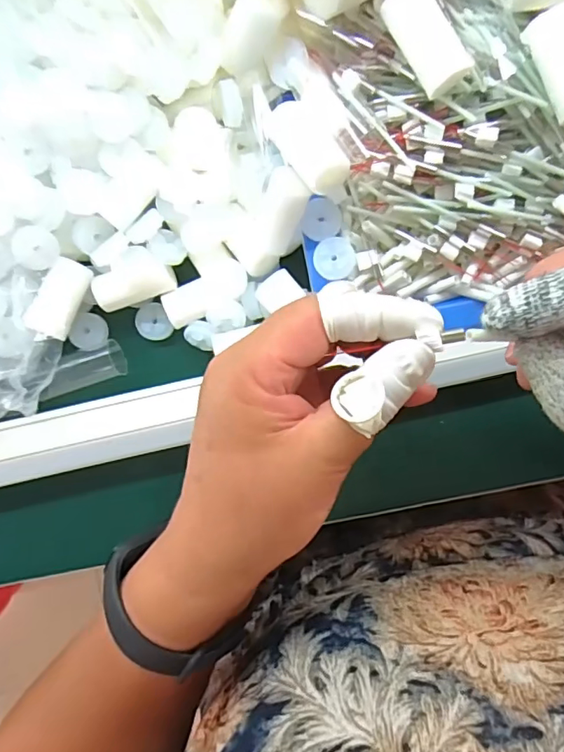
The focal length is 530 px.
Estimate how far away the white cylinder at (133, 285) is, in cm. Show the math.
Endpoints: (95, 299), (173, 272)
Physical span: about 4.4 cm
Apparent span = sqrt((173 - 95)^2 + (299 - 272)^2) = 83 px
Depth = focal length * physical span / apparent span = 530 * 4.4 / 83 = 28.1 cm
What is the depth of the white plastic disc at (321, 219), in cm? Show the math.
Endpoints: (317, 196), (317, 242)
Physical span: about 2.4 cm
Apparent span = 242 - 196 = 46 px
Depth = focal length * physical span / apparent span = 530 * 2.4 / 46 = 27.7 cm
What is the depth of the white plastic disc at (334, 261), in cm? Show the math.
Endpoints: (334, 236), (334, 280)
Physical span: about 2.2 cm
Apparent span = 280 - 236 = 44 px
Depth = focal length * physical span / apparent span = 530 * 2.2 / 44 = 26.5 cm
